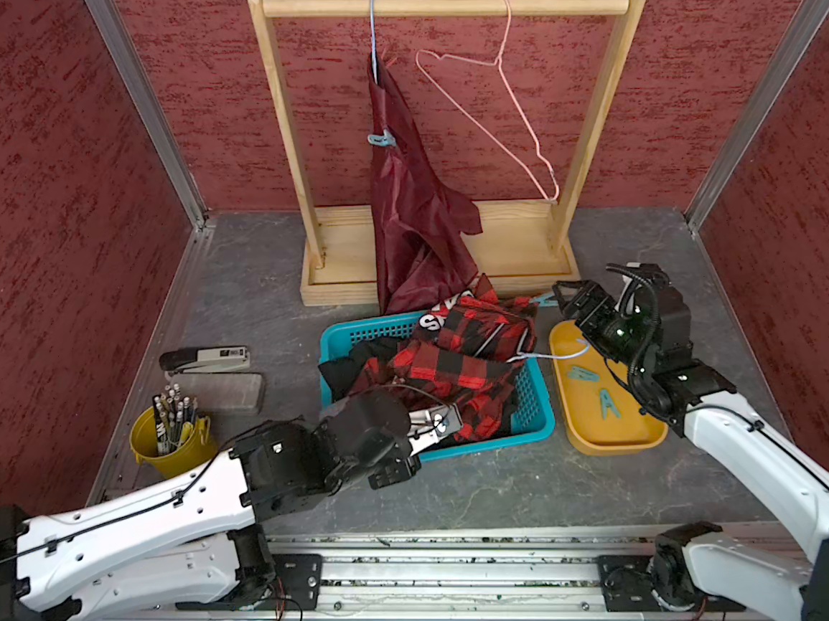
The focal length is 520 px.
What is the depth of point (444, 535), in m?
0.819
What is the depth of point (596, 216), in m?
1.231
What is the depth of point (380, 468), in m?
0.605
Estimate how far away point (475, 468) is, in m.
0.867
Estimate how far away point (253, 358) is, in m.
0.988
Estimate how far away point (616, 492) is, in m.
0.845
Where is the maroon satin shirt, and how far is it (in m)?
(421, 259), 0.957 m
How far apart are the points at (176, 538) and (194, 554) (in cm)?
16.2
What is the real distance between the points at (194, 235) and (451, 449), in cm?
84.4
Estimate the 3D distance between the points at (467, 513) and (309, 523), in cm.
24.7
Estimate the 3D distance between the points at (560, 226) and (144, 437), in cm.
83.4
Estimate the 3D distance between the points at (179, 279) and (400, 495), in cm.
70.2
